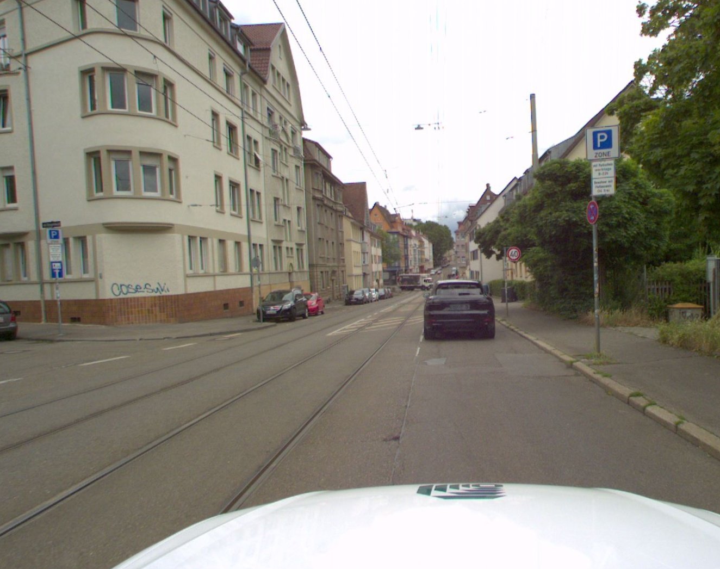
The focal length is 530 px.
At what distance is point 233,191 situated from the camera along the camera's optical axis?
32.3 m

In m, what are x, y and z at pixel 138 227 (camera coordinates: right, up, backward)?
(-8.79, 2.33, -23.75)

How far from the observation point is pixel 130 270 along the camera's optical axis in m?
23.9

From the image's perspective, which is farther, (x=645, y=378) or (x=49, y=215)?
(x=49, y=215)

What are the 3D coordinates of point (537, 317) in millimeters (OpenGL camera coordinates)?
(6883, -1265, -19378)

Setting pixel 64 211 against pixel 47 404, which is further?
pixel 64 211

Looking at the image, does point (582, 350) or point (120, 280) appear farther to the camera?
point (120, 280)

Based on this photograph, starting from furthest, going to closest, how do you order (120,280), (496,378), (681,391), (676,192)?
(120,280)
(496,378)
(676,192)
(681,391)

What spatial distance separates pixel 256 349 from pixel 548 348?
7602 mm

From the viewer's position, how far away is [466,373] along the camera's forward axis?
8564 mm

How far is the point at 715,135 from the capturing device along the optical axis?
5.53m

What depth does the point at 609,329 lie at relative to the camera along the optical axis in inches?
525

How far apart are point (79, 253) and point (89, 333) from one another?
15.3 feet

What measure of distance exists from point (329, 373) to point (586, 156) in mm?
6044

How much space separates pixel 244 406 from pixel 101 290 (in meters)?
18.5

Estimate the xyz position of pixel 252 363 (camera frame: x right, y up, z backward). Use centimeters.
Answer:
(-215, -164, -1175)

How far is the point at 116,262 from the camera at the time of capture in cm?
2368

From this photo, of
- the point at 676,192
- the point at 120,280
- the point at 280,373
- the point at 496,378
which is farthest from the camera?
the point at 120,280

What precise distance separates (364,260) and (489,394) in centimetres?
7307

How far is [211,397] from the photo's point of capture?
8138 mm

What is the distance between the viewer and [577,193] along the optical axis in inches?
592

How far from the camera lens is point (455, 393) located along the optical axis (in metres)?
7.15

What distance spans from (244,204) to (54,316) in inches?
454
